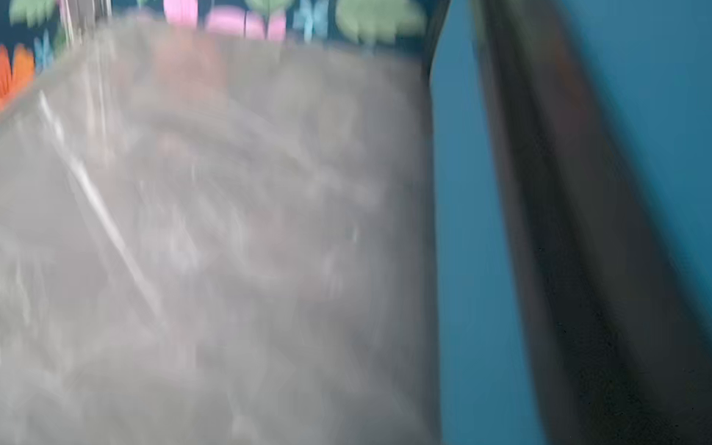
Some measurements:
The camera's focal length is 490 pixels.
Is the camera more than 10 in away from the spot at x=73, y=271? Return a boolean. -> false
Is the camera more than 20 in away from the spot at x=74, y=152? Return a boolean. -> false
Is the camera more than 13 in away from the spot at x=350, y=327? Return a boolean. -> false
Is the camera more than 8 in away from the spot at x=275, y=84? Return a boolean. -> true
